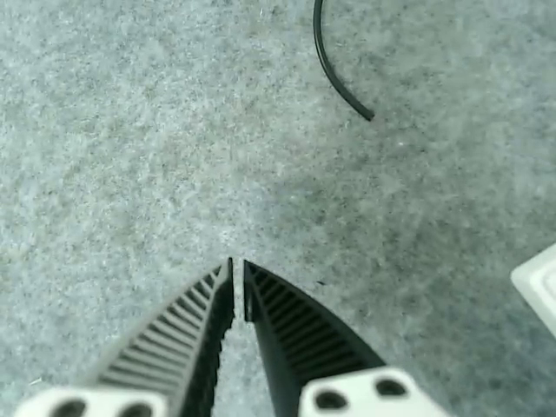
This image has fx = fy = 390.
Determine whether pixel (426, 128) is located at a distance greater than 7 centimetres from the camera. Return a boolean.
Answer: true
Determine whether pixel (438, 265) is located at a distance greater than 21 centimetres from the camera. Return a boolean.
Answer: false
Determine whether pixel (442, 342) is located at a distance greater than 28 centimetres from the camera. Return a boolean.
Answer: false
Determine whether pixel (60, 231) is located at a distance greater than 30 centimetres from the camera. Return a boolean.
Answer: false
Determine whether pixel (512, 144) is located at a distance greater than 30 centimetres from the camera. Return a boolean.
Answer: false
